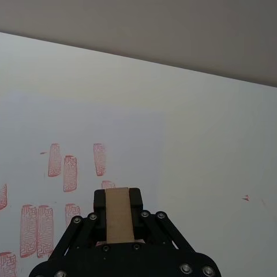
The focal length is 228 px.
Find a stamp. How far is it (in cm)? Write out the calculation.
Pixel: (119, 215)
Edges: (106, 215), (131, 214)
Apparent size = √((131 - 106)² + (215 - 214)²) = 25 px
Physical size ≈ 1.7 cm
Distance from the camera = focal length × physical size / apparent size = 228 × 1.7 / 25 = 15.5 cm
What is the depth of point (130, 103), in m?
0.289
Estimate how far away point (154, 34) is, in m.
0.359
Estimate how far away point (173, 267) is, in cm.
9.9
